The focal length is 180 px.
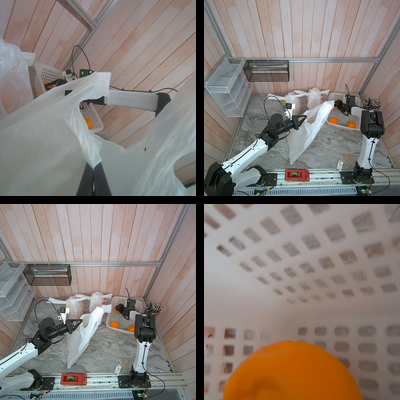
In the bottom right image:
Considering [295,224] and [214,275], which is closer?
[295,224]

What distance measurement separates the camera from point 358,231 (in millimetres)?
71

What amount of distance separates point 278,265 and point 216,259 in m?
0.034

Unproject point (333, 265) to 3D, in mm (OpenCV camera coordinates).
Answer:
(15, -16, 89)

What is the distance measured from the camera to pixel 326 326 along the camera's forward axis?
0.126m

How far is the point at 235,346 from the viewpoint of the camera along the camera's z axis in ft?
0.385

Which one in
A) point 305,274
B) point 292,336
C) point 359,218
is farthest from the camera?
point 292,336

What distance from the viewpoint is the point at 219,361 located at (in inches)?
4.32

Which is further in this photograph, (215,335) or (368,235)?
(215,335)

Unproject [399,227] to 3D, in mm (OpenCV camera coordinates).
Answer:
(35, -25, 67)

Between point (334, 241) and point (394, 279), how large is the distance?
0.119 feet

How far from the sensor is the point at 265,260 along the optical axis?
0.309ft

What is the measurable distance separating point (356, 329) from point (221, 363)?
87 millimetres

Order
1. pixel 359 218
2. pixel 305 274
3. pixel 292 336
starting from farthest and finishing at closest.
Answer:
pixel 292 336
pixel 305 274
pixel 359 218

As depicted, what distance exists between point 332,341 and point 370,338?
25mm

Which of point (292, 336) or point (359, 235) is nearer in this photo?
point (359, 235)

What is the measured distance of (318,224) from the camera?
7.2 centimetres

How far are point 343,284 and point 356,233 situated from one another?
1.27 inches

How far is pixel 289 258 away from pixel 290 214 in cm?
2.1

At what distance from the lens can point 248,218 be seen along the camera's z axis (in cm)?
7.4

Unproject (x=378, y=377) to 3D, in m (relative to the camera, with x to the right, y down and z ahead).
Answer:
(0.043, 0.040, 0.103)

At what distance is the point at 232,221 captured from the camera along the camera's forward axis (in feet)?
0.249

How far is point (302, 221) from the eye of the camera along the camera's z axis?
0.238 feet
